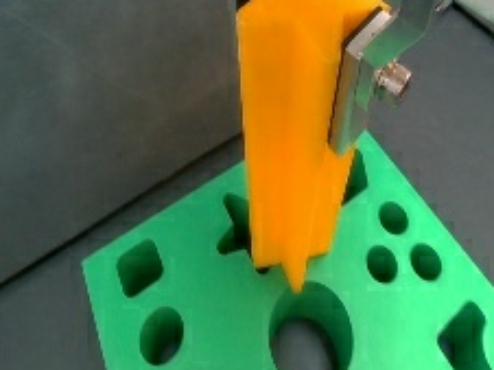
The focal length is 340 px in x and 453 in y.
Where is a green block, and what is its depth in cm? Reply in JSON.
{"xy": [420, 336], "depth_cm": 20.6}
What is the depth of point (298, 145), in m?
0.143
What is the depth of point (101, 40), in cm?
27.7
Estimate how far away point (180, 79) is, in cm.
30.7
